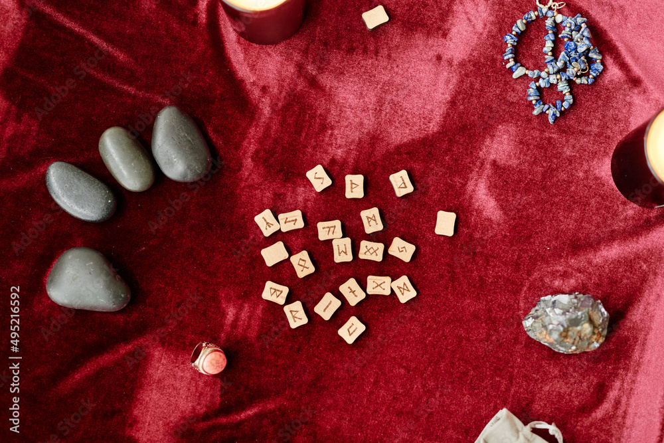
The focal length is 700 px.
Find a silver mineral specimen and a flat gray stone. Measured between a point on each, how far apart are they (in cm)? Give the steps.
Silver mineral specimen: pixel (568, 323), depth ≈ 55.9 cm
Flat gray stone: pixel (86, 282), depth ≈ 57.2 cm
Gap across the image ≈ 38.9 cm
Depth gap = 57.2 - 55.9 = 1.3 cm
Distance = sqrt(gap across the image^2 + depth gap^2) = sqrt(38.9^2 + 1.3^2) = 38.9 cm
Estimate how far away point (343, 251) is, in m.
0.59
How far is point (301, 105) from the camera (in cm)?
60.6
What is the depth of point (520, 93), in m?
0.60
